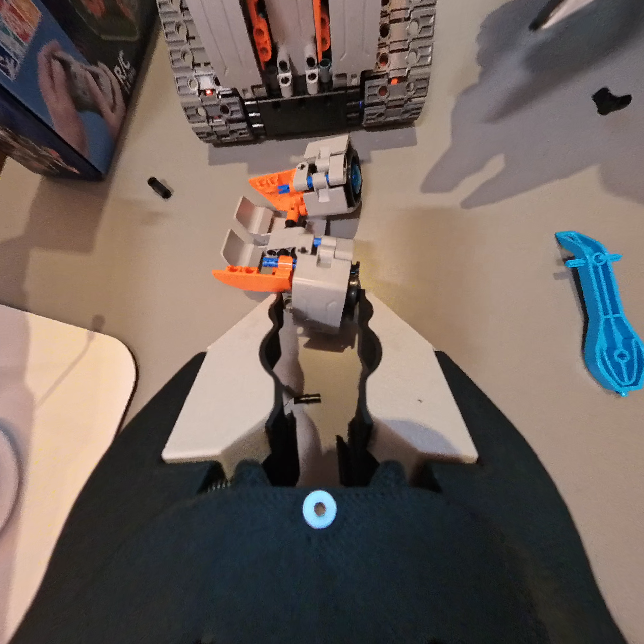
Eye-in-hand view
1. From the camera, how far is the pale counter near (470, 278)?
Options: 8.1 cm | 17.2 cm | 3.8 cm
17.2 cm
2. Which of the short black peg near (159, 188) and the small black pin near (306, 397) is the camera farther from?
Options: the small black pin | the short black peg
the short black peg
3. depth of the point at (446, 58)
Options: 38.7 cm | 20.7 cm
20.7 cm
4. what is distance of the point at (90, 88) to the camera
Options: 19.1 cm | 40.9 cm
19.1 cm
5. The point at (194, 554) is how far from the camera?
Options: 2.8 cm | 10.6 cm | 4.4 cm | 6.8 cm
4.4 cm
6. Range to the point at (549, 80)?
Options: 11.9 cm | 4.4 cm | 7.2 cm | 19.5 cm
19.5 cm
